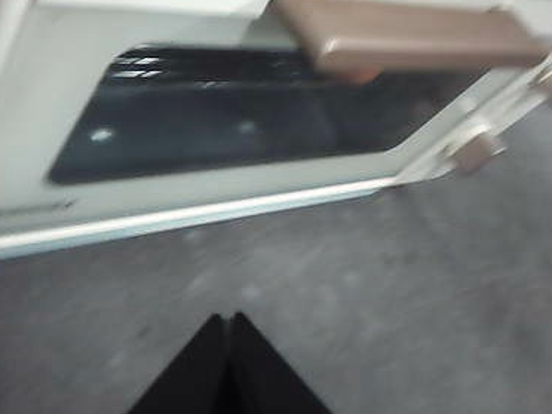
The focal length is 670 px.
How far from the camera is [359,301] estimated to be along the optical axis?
42.8cm

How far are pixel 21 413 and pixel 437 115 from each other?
26.2 centimetres

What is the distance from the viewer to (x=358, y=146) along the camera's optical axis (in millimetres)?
396

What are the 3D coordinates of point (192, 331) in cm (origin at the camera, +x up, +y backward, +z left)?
(-6.4, -34.9, 4.3)

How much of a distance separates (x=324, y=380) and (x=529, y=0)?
8.63 inches

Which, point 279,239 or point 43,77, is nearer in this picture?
point 43,77

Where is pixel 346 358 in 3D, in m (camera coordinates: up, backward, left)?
(-0.087, -0.397, -0.040)

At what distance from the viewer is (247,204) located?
0.374 m

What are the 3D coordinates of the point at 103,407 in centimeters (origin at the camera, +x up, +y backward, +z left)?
(-8.9, -30.3, 7.7)

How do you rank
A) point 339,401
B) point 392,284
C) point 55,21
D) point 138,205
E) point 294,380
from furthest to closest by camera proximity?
point 392,284 → point 339,401 → point 138,205 → point 55,21 → point 294,380

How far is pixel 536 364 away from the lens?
0.493 m

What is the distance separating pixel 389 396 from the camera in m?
0.400

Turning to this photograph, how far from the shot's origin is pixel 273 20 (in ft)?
0.714

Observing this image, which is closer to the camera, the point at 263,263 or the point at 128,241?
the point at 128,241

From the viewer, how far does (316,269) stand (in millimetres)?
423

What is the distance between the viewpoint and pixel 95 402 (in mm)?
302

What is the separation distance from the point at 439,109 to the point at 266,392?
314mm

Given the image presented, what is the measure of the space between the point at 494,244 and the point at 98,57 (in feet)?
1.388

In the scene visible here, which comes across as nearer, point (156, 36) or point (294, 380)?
point (294, 380)

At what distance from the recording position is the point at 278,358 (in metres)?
0.101

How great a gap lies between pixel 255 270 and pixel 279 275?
16mm

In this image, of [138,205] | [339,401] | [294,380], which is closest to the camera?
[294,380]

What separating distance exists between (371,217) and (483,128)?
9.8cm
